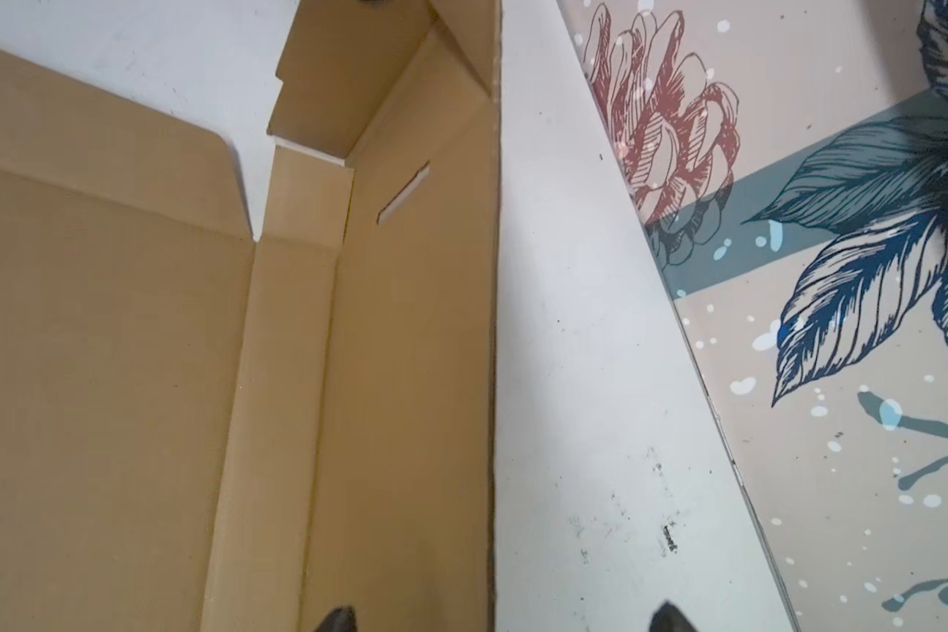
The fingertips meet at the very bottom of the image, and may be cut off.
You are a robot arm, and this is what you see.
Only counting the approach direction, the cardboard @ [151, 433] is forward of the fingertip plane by 0.130 metres.
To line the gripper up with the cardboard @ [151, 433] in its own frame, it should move 0.171 metres left and 0.051 metres down.
